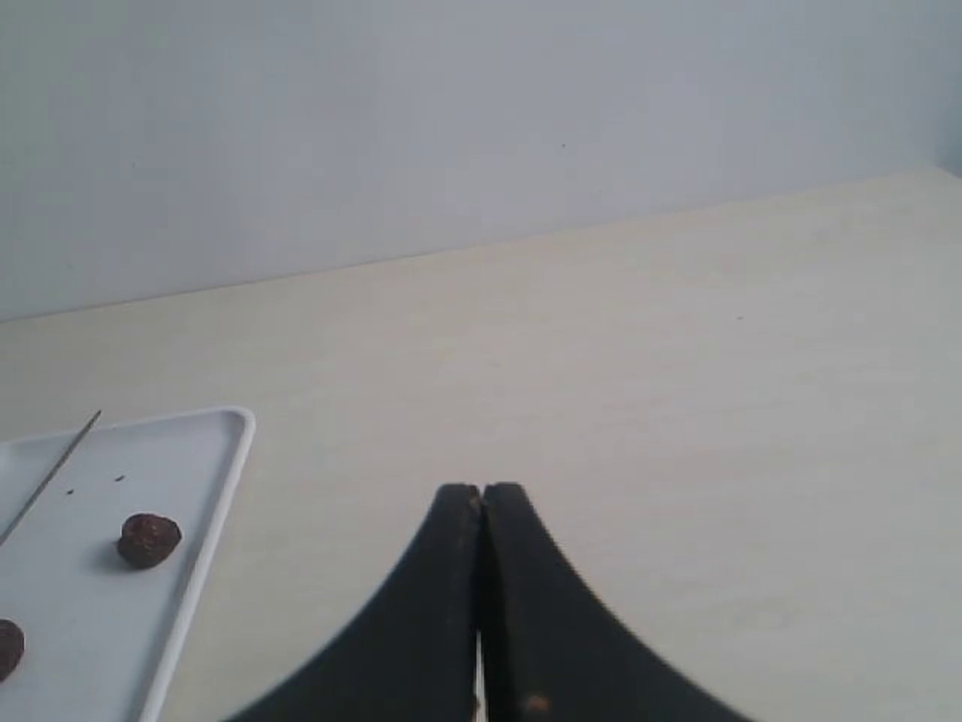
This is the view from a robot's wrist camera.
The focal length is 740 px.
Input: Which side edge, left or right, would the tray at (197, 453) leave the frame through if it took the longest horizontal path out?
Output: right
Input: Mirror this picture across its vertical midline: is the date at (148, 539) now right or left of centre?
Output: right
